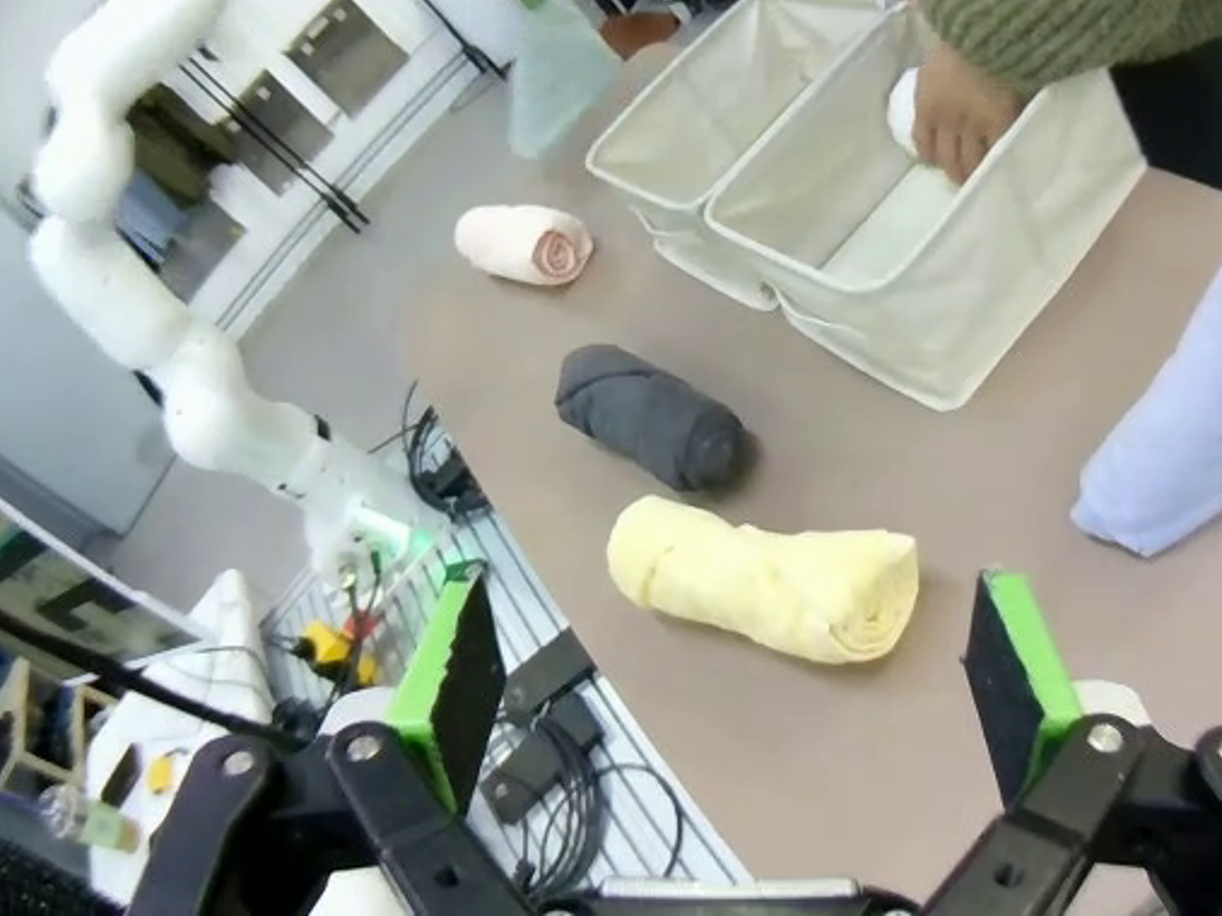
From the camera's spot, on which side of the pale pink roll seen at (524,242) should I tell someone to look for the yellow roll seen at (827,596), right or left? right
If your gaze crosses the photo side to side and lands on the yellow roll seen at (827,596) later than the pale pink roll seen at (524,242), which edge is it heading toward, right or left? right
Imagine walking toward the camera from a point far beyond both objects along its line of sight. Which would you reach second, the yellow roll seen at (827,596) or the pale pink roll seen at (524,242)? the yellow roll
